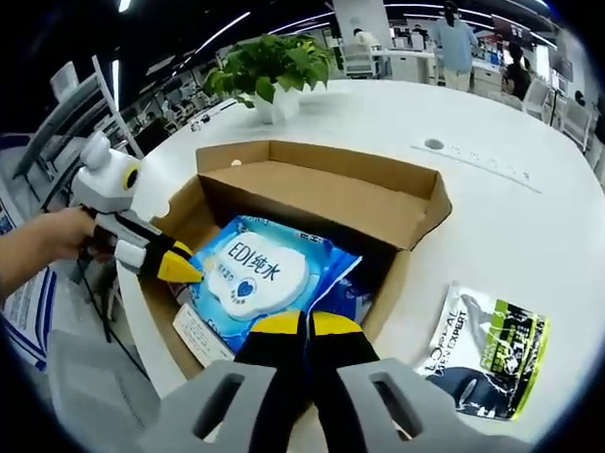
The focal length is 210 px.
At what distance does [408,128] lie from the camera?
375mm

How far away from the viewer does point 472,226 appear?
0.195m

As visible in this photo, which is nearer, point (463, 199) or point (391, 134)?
point (463, 199)

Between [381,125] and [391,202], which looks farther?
[381,125]

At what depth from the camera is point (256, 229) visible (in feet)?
0.677

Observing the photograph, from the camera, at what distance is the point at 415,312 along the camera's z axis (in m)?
0.163

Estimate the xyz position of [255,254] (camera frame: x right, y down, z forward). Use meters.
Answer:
(-0.042, 0.025, 0.180)

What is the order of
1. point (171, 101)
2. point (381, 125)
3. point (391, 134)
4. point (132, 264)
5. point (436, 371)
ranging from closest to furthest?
point (436, 371), point (132, 264), point (391, 134), point (381, 125), point (171, 101)

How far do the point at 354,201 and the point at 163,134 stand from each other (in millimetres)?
2941

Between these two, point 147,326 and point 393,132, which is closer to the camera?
point 147,326

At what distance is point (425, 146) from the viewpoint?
318 millimetres

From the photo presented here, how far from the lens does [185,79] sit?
13.545 ft

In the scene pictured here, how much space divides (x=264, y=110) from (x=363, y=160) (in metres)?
0.443

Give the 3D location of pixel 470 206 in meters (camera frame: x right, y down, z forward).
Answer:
(0.230, -0.026, 0.212)

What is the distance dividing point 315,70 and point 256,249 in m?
0.512

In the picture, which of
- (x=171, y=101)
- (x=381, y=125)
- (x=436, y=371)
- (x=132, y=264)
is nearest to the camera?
(x=436, y=371)

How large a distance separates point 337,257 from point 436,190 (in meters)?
0.139

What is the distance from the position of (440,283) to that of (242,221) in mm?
223

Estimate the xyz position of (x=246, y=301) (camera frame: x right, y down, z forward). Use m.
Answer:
(-0.043, 0.058, 0.148)

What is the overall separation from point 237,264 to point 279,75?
1.609ft

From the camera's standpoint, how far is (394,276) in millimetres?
108

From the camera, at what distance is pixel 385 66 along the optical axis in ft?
7.261

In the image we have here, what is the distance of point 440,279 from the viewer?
0.174 metres
